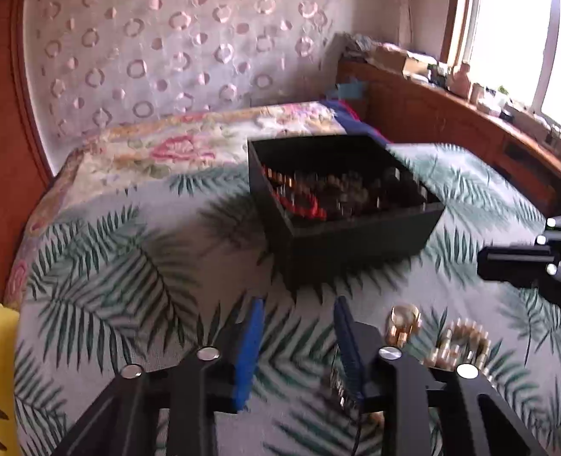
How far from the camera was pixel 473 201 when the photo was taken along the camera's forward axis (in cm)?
27.8

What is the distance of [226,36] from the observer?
1491mm

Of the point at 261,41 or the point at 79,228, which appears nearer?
the point at 79,228

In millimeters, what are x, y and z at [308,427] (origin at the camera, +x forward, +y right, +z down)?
(114, 14, 111)

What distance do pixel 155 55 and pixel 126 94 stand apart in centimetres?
34.8

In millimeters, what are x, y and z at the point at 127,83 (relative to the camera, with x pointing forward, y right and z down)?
(1432, -1112, -1037)

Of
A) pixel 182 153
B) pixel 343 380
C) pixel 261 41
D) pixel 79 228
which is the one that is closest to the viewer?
pixel 343 380

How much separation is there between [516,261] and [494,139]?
132.2 cm

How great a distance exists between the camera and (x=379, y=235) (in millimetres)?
168

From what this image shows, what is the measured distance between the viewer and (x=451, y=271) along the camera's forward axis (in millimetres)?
195

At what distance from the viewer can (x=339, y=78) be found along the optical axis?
1.959 meters

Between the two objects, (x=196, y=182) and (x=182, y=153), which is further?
(x=182, y=153)

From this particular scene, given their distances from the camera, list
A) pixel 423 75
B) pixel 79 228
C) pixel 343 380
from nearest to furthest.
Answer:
pixel 343 380
pixel 79 228
pixel 423 75

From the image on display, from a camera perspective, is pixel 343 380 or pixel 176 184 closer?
pixel 343 380

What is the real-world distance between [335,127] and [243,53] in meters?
1.105

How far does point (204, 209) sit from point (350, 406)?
20.7 centimetres

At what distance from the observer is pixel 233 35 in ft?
4.933

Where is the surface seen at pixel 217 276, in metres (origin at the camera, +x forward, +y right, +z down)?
(0.190, -0.047, 0.036)

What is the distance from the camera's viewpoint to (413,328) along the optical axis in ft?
0.504

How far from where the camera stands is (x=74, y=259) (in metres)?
0.193

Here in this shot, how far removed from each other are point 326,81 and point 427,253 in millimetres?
2196

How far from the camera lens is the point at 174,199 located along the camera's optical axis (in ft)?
0.843

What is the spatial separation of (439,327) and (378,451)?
10.1cm
